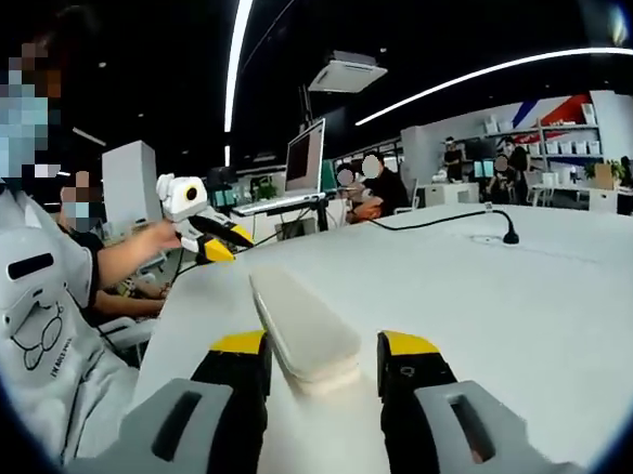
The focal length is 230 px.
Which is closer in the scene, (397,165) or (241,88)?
(241,88)

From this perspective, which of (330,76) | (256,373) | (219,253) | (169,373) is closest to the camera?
(256,373)

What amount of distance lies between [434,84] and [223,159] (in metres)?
4.952

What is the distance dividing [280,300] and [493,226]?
0.555 meters

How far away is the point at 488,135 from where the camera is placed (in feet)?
11.525

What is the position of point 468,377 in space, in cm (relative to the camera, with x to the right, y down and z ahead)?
(10.5, 10.1, 11.2)

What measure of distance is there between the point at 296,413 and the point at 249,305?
0.189 m

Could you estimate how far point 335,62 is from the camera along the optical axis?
7.611 feet

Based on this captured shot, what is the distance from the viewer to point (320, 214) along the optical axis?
88.9 centimetres

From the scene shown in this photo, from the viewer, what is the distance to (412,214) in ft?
2.692

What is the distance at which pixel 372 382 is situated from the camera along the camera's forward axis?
0.138m

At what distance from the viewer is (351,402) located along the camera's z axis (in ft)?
0.404

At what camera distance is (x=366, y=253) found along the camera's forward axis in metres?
0.447

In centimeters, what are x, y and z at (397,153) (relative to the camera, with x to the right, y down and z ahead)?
(216.0, -225.6, 559.9)

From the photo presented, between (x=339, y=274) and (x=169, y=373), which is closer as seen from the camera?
(x=169, y=373)

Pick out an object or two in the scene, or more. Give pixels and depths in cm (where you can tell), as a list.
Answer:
- table (524,295)
- cutlery case (302,323): 18.3 cm
- monitor (306,154): 78.0 cm

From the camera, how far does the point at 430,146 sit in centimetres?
482.7
